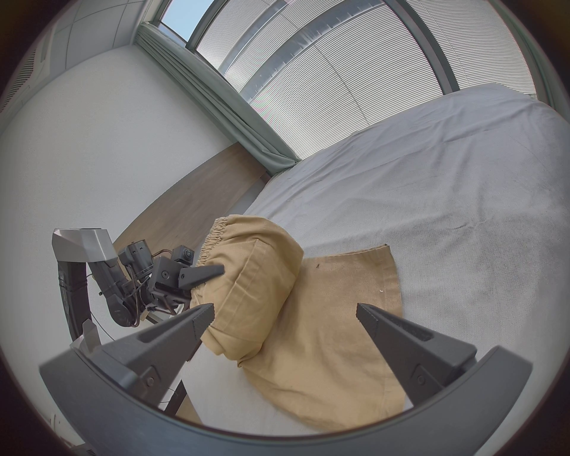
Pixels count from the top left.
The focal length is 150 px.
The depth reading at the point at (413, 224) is 8.4 in.
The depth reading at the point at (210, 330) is 5.7 in.
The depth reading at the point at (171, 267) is 7.1 in.
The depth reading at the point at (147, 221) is 28.2 in.
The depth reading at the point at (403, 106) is 27.6 in.
